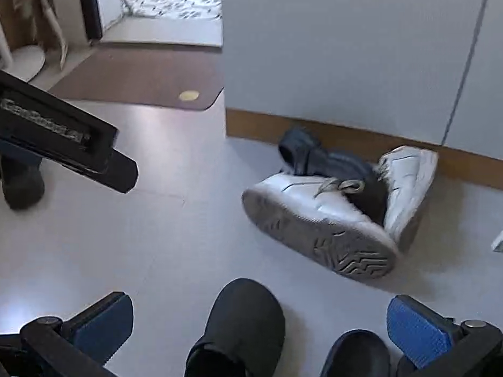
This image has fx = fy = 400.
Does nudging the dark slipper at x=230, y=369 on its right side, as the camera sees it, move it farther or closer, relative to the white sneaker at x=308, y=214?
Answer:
farther
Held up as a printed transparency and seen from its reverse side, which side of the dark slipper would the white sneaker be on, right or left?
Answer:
left
